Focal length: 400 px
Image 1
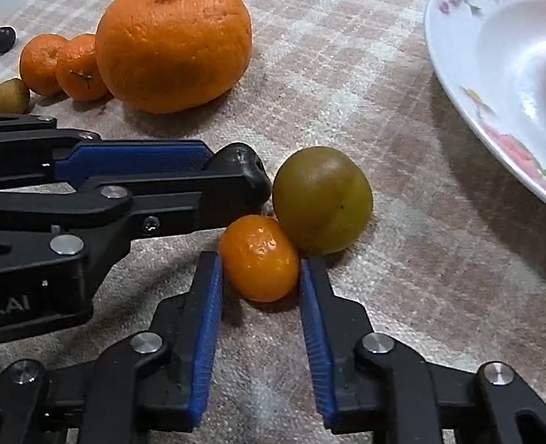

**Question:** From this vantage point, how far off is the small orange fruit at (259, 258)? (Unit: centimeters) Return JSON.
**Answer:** {"answer_cm": 12}

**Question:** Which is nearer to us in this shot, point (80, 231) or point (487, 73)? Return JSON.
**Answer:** {"answer": "point (80, 231)"}

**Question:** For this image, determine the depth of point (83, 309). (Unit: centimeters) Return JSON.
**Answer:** {"answer_cm": 8}

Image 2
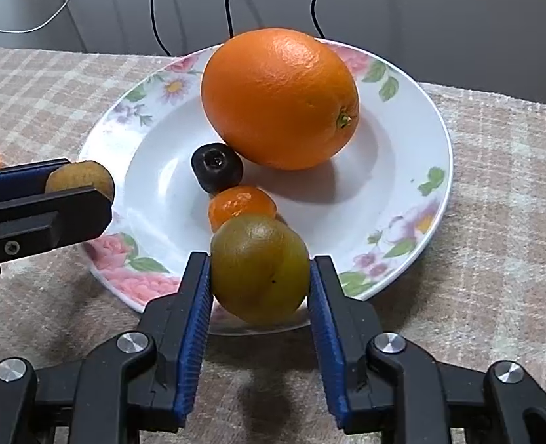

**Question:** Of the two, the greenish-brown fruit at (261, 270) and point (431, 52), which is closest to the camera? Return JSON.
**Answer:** {"answer": "greenish-brown fruit at (261, 270)"}

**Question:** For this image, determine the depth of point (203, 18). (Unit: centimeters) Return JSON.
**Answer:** {"answer_cm": 46}

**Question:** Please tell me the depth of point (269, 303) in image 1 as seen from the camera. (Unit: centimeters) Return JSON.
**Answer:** {"answer_cm": 13}

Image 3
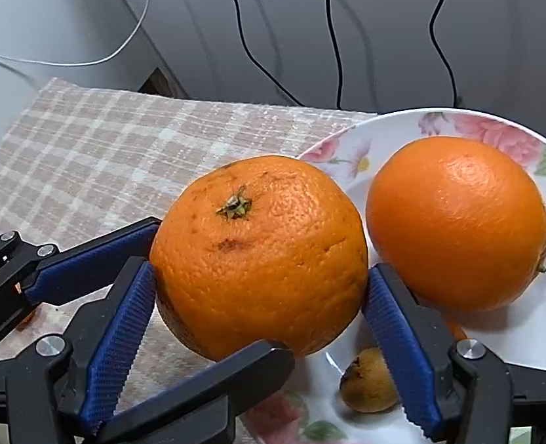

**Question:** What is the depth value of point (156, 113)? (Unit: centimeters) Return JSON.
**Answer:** {"answer_cm": 31}

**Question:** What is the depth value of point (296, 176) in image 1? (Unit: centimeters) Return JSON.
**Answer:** {"answer_cm": 12}

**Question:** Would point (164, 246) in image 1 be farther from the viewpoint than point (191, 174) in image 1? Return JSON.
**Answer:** {"answer": true}

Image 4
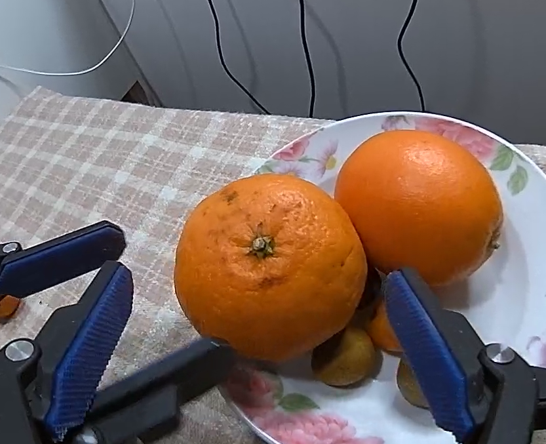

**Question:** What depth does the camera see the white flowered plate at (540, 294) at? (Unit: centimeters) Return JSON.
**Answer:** {"answer_cm": 15}

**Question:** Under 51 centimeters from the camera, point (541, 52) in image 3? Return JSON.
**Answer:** {"answer": true}

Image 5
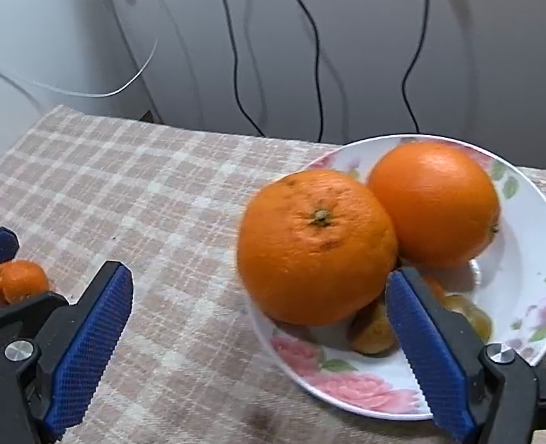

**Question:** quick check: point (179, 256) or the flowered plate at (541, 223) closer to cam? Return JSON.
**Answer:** {"answer": "flowered plate at (541, 223)"}

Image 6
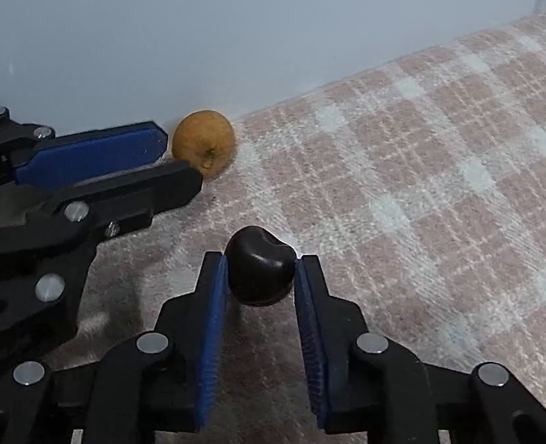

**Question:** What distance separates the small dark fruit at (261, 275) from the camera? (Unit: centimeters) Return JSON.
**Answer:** {"answer_cm": 12}

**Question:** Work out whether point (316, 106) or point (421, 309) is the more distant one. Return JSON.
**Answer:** {"answer": "point (316, 106)"}

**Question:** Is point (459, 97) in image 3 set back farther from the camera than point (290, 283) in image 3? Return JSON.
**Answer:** {"answer": true}

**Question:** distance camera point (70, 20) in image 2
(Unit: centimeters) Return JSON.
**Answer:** {"answer_cm": 54}

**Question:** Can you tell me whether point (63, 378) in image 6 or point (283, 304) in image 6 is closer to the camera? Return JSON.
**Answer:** {"answer": "point (63, 378) in image 6"}

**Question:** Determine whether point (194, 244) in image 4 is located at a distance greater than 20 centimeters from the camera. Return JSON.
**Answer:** {"answer": false}

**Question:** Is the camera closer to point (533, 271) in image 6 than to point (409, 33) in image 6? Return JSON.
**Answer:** {"answer": true}

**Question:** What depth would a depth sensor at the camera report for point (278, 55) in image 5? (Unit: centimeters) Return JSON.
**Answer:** {"answer_cm": 48}

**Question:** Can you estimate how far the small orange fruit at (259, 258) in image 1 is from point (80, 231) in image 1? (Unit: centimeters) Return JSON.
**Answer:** {"answer_cm": 5}

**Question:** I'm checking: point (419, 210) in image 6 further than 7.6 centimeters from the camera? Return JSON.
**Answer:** {"answer": true}

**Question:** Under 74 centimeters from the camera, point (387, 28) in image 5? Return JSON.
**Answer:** {"answer": true}

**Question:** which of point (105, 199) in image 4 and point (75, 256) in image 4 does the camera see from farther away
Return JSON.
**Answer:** {"answer": "point (105, 199) in image 4"}

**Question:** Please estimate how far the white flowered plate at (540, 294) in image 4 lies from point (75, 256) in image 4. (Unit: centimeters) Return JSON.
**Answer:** {"answer_cm": 20}

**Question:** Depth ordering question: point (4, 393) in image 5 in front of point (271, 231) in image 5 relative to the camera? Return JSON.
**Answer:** {"answer": true}

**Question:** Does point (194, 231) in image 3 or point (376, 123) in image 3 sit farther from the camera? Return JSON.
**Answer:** {"answer": "point (376, 123) in image 3"}

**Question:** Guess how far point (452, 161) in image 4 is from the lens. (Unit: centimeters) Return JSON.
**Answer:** {"answer_cm": 14}

